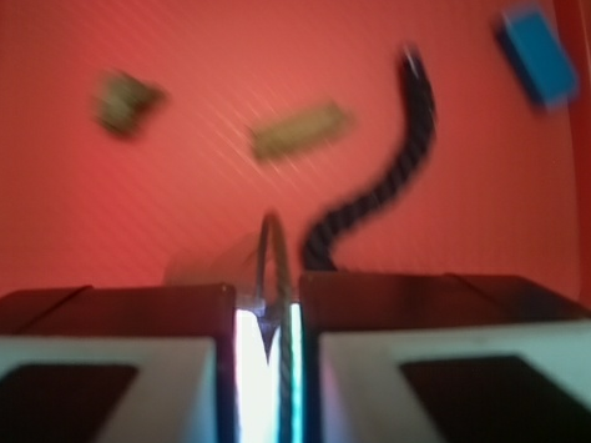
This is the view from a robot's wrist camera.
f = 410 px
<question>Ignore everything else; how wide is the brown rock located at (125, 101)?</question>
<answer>Best guess: 30 mm.</answer>
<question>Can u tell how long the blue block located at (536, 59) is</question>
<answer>About 68 mm, I think.</answer>
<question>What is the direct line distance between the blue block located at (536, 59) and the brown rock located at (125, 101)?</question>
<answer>Looks like 262 mm.</answer>
